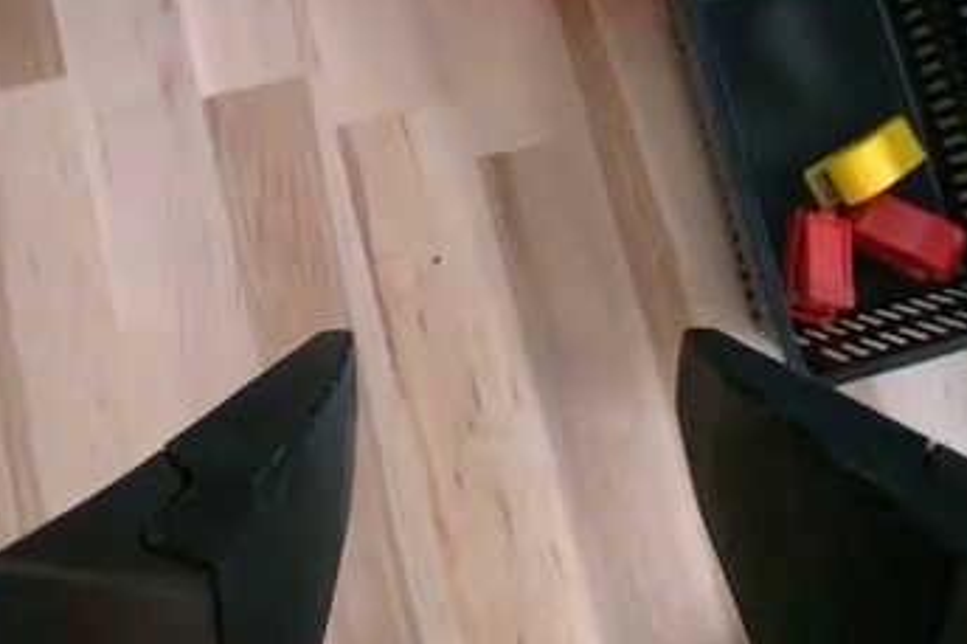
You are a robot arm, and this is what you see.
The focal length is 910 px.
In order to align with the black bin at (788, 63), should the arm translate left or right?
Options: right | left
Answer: right
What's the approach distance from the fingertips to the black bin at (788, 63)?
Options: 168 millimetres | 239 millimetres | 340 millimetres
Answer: 239 millimetres
